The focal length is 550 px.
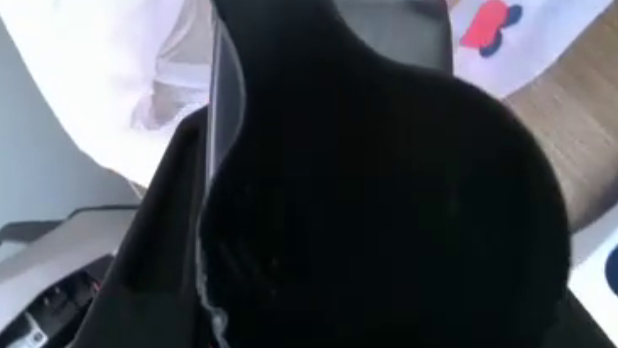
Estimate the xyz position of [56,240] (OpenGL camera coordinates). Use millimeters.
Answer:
(-432, -114, -912)

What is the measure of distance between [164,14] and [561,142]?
19.4 cm

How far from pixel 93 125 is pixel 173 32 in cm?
7.1

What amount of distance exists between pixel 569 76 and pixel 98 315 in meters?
0.258

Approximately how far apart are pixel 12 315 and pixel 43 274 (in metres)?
0.080

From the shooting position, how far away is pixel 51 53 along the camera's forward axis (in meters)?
0.208

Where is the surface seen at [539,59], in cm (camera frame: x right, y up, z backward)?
(8.9, 4.5, -22.2)

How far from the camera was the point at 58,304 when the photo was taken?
2.735 feet

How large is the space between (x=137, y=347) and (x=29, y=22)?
17.3 cm

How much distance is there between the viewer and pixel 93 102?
220mm

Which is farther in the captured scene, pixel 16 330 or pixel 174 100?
pixel 16 330

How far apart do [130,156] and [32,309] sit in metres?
0.715

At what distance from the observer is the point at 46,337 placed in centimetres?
80.3

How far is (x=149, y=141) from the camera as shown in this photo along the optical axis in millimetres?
237

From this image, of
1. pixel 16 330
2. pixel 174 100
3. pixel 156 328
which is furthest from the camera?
pixel 16 330

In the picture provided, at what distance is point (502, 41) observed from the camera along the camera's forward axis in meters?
0.222

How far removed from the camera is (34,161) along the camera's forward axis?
1122 mm

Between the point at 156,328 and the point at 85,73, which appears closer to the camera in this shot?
the point at 156,328

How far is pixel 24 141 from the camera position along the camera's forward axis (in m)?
1.116

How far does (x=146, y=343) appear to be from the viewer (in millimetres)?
74

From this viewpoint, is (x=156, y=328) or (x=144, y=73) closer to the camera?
(x=156, y=328)

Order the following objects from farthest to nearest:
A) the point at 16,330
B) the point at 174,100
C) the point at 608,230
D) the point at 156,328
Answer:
the point at 16,330, the point at 174,100, the point at 608,230, the point at 156,328

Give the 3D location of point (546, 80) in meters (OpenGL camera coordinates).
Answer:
(0.113, 0.045, -0.274)
